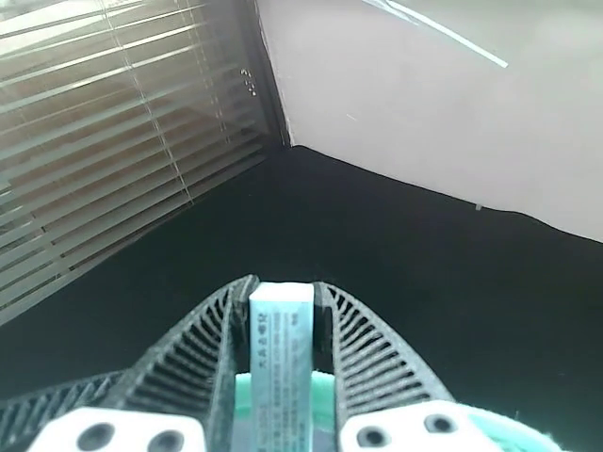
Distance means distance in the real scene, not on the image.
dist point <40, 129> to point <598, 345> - 61.1 cm.
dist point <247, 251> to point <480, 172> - 30.4 cm.
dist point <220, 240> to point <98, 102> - 23.9 cm.
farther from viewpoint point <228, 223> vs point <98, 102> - Point <228, 223>.
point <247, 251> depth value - 57.6 cm.
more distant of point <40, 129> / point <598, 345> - Point <40, 129>.
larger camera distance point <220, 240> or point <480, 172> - Point <220, 240>.
